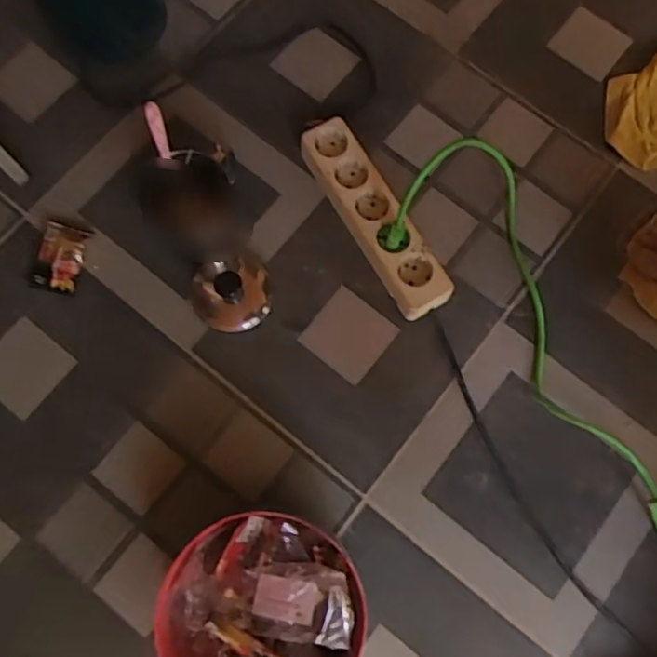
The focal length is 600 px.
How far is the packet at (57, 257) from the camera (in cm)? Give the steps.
Edge pixels: (70, 224), (51, 290)
True span ≈ 7.7 cm
Span in pixels = √((70 − 51)² + (290 − 224)²) = 69 px
Distance = focal length × true span ÷ span in pixels = 600 × 7.7 ÷ 69 = 67.0 cm
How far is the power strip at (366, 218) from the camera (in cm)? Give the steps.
Edge pixels: (316, 124), (434, 309)
True span ≈ 25.3 cm
Span in pixels = √((434 − 316)² + (309 − 124)²) = 219 px
Distance = focal length × true span ÷ span in pixels = 600 × 25.3 ÷ 219 = 69.3 cm
